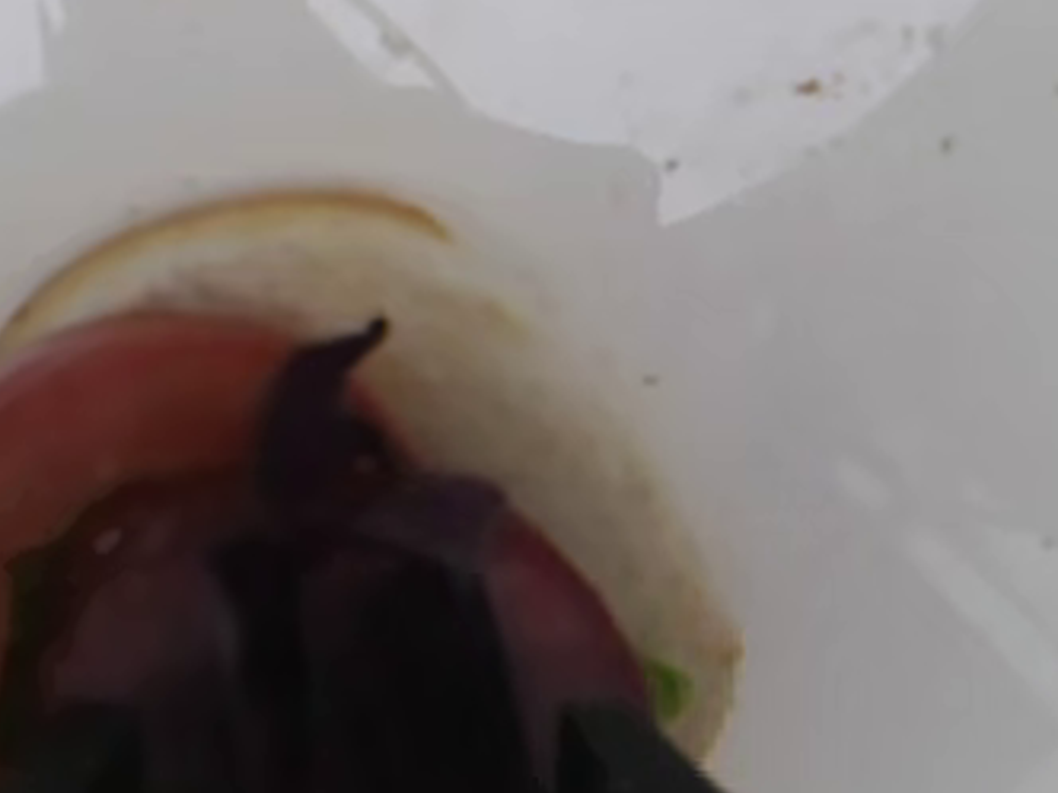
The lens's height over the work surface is 6.0 inches.
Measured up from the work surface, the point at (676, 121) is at 0.0 inches.
